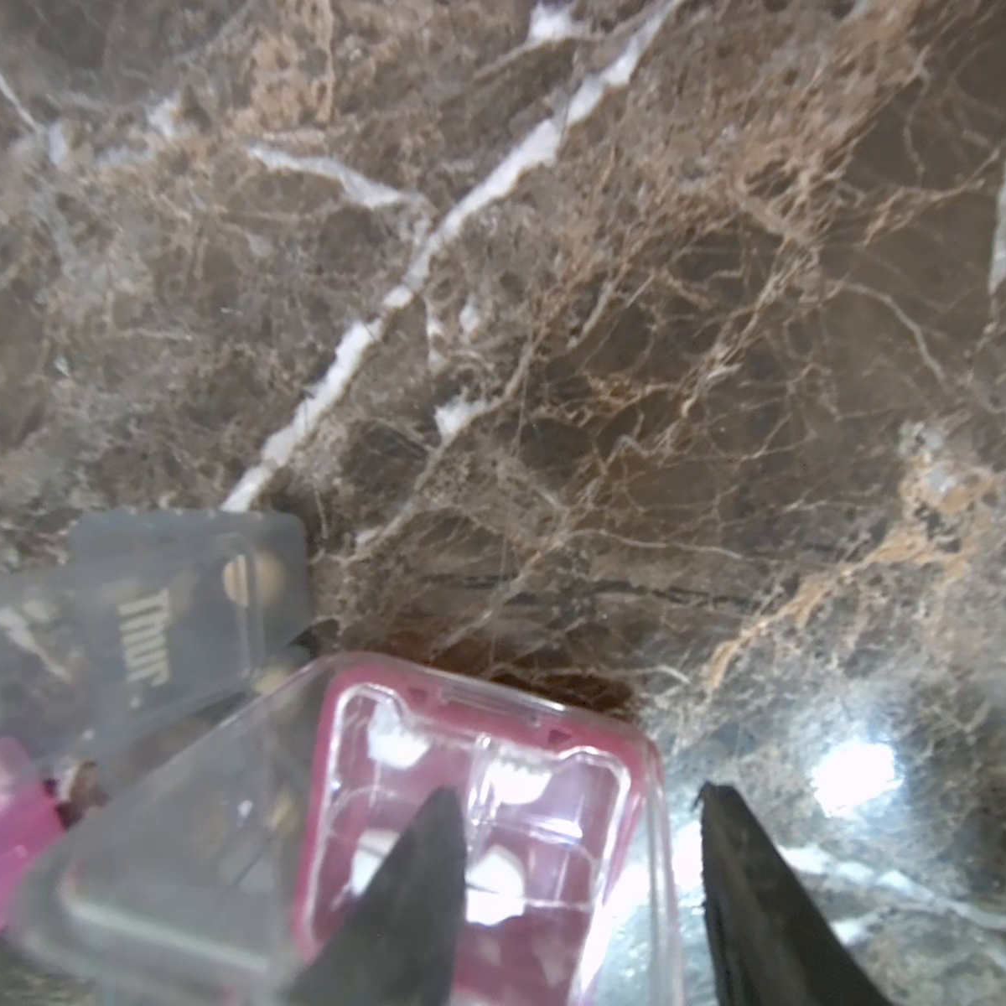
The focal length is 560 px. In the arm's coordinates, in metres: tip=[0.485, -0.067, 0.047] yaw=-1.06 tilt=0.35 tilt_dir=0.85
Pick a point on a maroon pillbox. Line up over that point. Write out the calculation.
Maroon pillbox: pixel (521, 741)
Where the gripper would land: (596, 762)
Gap right in the image ≈ -0.014 m
Gap up in the image ≈ 0.003 m
Image right, in the arm's axes = (cos(yaw), sin(yaw)) = (cos(-1.06), sin(-1.06)) = (0.489, -0.872)
Image up, in the arm's axes = (-sin(yaw), cos(yaw)) = (0.872, 0.489)
Move = gap right × image right + gap up × image up = -0.014 × (0.489, -0.872) + 0.003 × (0.872, 0.489) = (-0.004, 0.014) m
Goal = tip + move = (0.485, -0.067) + (-0.004, 0.014) = (0.481, -0.053) m
Length of the move = √((-0.004)² + 0.014²) = 0.015 m
Lined up before moving (within 0.02 m)? 0.015 < 0.02, so yes
